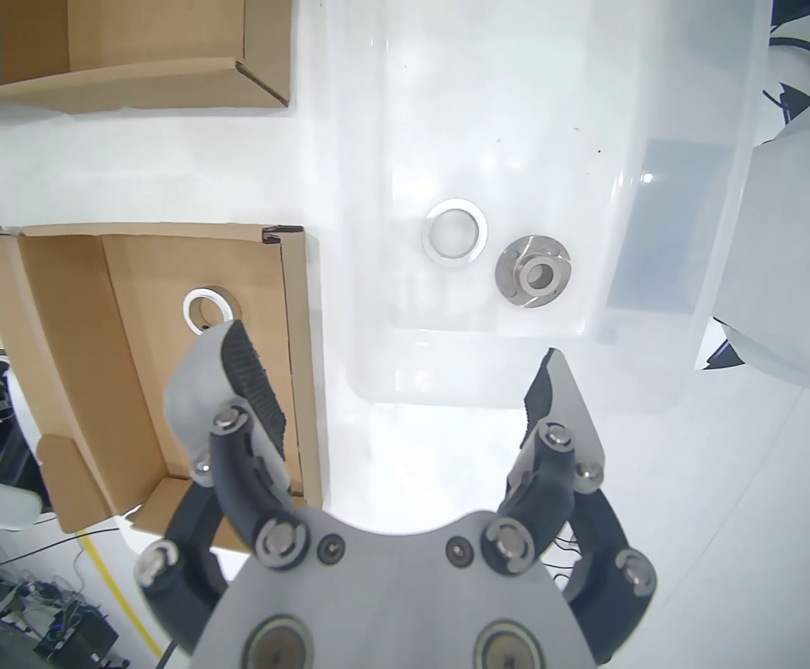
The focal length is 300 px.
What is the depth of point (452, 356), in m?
0.276
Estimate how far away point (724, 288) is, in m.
0.247
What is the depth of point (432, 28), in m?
0.193
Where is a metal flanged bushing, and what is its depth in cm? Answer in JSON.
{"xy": [533, 270], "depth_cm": 22.3}
